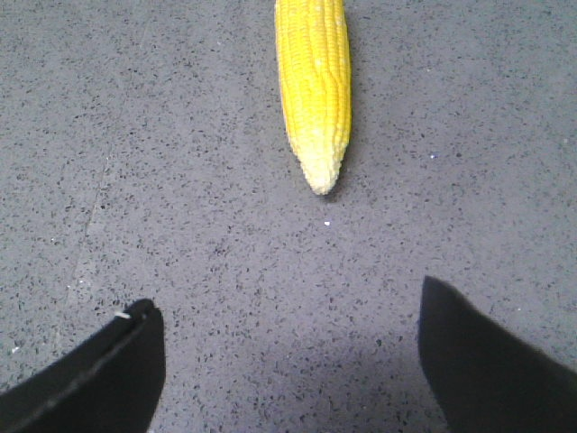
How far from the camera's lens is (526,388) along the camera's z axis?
7.1 cm

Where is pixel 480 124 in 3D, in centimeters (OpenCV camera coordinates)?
(13.5, -5.7, 31.0)

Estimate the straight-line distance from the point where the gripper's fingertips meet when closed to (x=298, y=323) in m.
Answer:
0.130

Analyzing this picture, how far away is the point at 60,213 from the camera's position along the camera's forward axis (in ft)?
0.925

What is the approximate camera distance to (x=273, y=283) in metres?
0.254

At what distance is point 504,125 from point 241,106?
0.185m

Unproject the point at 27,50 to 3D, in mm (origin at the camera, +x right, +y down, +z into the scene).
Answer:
(-209, -126, 363)

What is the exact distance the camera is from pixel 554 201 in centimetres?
27.7

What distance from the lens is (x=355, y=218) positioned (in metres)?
0.274

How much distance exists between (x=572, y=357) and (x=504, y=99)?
0.589ft

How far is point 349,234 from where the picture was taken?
0.881 ft

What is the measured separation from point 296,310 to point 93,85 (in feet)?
0.764

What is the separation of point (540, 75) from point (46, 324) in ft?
1.212

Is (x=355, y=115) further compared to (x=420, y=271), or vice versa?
(x=355, y=115)

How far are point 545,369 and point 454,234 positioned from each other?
0.653 ft

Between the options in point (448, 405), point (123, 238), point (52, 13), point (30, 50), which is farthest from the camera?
point (52, 13)

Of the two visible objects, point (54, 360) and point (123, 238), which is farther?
point (123, 238)

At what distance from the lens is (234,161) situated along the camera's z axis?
299 mm

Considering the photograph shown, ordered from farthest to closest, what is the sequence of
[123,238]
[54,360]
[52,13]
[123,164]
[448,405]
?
1. [52,13]
2. [123,164]
3. [123,238]
4. [54,360]
5. [448,405]

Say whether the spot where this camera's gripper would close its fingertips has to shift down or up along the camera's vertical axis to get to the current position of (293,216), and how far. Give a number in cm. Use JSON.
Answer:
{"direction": "up", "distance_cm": 2.6}

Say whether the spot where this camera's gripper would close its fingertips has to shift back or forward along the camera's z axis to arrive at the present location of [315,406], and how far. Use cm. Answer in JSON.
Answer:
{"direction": "forward", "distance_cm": 10.4}

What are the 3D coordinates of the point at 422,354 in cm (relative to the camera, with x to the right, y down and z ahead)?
(3.6, 3.9, 11.7)

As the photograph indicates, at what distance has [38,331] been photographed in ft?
0.801

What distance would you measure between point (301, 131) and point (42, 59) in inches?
9.14

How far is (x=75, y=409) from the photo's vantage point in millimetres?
72

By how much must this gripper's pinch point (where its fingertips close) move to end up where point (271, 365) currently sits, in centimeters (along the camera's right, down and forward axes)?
(-1.0, 5.1, 11.5)

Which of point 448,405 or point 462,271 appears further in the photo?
point 462,271
